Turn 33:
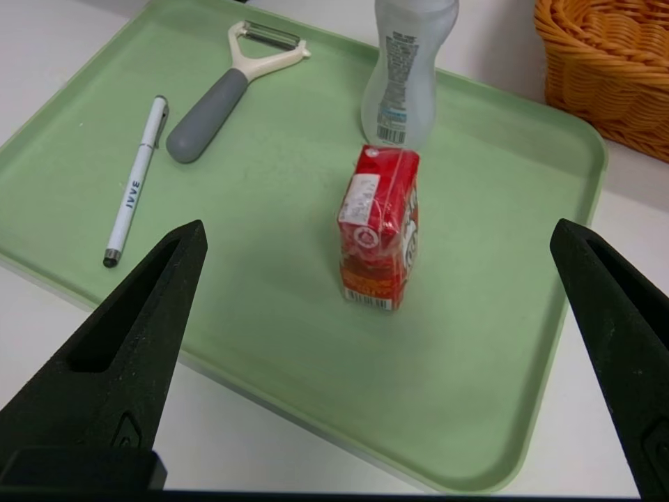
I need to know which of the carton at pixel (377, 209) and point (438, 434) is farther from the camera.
Point (438, 434)
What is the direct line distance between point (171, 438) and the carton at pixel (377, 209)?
16.6 centimeters
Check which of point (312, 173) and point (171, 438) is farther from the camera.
Point (312, 173)
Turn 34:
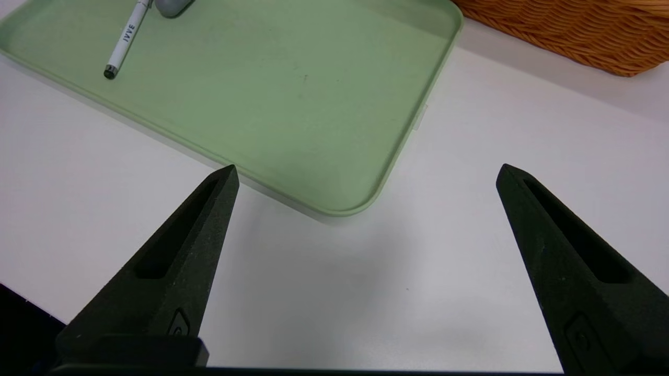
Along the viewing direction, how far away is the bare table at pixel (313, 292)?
23.6 centimeters
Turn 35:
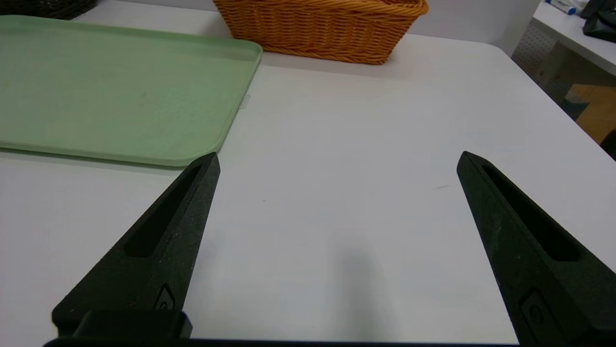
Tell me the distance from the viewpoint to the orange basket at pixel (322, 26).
40.6 centimeters
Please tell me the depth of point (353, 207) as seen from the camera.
24.7 centimeters
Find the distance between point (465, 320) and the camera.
18.7 centimeters
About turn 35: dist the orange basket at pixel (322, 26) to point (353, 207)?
27.2 centimeters
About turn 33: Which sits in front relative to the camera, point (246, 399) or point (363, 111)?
Point (246, 399)
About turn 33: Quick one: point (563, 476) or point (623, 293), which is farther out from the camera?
Point (563, 476)
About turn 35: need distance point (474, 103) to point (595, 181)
15.1 centimeters
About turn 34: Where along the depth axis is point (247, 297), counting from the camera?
23.3 centimeters
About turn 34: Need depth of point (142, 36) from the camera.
32.4 centimeters
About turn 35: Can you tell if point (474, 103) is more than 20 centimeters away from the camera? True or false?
True
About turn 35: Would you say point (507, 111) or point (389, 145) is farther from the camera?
Point (507, 111)
